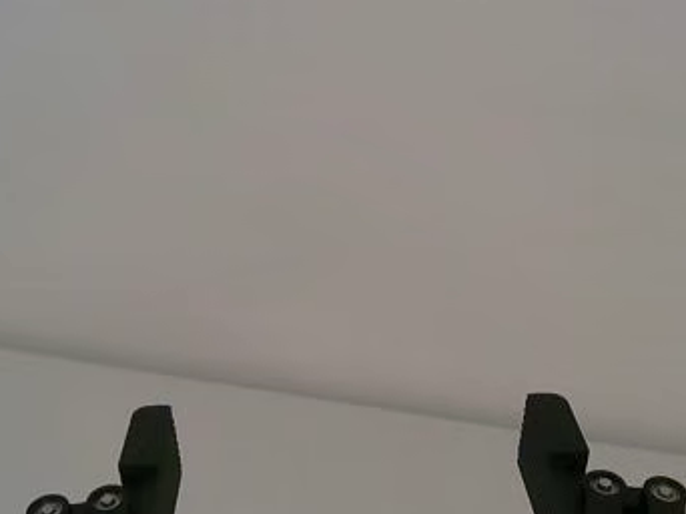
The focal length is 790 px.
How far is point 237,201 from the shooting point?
1.391ft

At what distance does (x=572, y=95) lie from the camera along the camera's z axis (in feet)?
1.215

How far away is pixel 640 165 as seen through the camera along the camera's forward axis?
1.241 ft

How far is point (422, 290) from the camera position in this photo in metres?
0.425

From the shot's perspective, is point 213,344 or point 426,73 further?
point 213,344

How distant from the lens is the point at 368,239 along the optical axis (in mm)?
419

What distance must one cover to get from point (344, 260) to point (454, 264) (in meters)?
0.059

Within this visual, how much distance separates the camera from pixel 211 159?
0.417 m

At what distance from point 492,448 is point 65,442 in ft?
0.743

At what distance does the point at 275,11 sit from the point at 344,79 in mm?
44

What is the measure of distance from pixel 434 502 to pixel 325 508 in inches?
2.12

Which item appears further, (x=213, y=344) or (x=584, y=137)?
(x=213, y=344)

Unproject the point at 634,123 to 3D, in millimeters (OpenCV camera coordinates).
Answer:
(133, -60, 371)

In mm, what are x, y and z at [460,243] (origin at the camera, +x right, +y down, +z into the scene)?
(60, -6, 410)

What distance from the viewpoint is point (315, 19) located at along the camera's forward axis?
0.376m

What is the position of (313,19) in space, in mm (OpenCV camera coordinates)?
(-14, -109, 377)

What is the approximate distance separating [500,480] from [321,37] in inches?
9.23

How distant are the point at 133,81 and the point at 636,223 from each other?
25.9 centimetres

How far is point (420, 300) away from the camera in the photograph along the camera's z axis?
0.427 metres

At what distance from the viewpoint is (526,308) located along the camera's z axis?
41.7 cm
